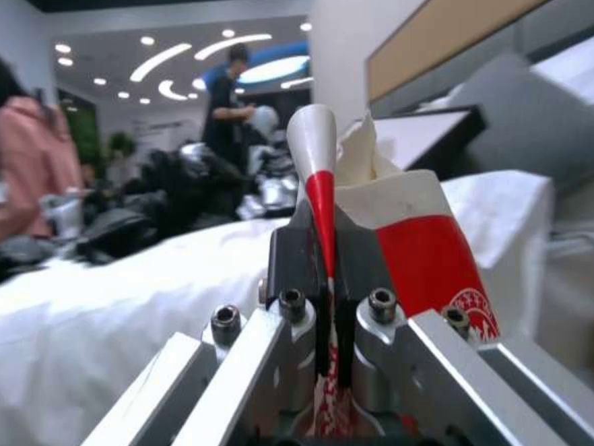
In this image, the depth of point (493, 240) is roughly 0.411 meters.
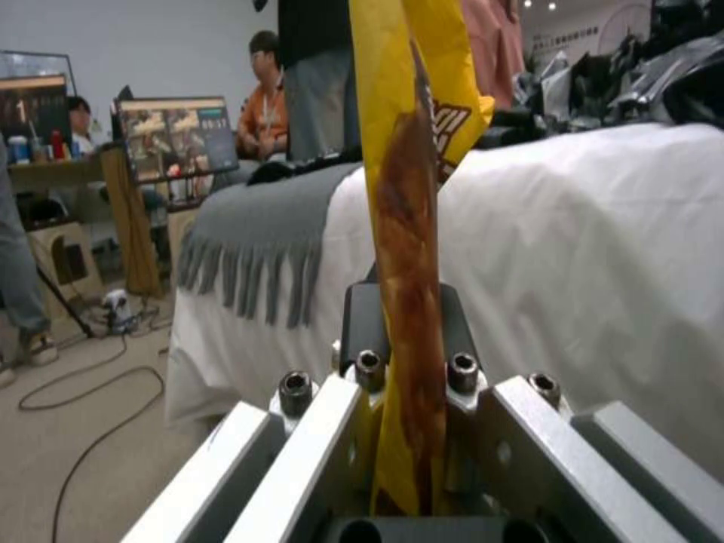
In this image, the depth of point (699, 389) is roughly 0.206 meters.
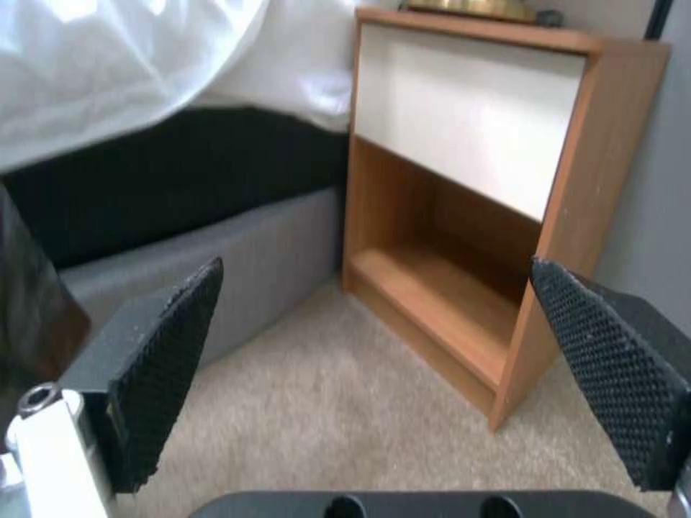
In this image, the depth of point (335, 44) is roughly 0.612 meters.
